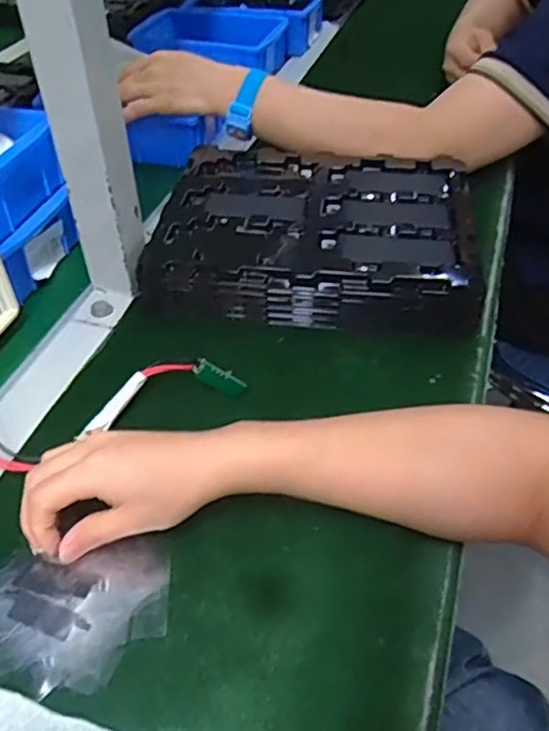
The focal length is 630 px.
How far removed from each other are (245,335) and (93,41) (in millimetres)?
231

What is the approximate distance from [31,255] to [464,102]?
1.451ft

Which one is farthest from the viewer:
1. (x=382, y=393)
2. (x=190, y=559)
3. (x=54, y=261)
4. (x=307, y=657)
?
(x=54, y=261)

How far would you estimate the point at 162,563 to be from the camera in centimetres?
37.6

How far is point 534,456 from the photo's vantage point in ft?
1.189

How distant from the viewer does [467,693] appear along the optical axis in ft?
1.722

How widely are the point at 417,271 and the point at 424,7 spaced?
903 mm

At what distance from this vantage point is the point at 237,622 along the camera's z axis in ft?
1.152

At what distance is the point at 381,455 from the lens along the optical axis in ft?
1.211

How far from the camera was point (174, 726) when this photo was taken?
315mm

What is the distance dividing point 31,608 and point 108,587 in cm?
4.4

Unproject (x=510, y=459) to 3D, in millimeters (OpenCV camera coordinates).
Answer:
(135, 54, 366)

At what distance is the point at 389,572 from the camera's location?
1.212 feet

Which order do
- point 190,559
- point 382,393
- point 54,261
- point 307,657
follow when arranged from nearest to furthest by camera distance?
point 307,657, point 190,559, point 382,393, point 54,261

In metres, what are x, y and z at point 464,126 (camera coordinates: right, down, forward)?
(0.193, -0.242, 0.648)

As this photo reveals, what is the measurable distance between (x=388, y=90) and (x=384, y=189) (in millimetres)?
761

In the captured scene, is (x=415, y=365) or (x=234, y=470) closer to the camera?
(x=234, y=470)

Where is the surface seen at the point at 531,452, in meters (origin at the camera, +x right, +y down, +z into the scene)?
(0.146, 0.049, 0.364)

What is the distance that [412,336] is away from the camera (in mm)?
496

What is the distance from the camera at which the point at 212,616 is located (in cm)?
35.3

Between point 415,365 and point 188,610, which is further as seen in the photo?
point 415,365

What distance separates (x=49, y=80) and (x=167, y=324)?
7.60 inches

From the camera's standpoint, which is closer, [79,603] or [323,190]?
[79,603]
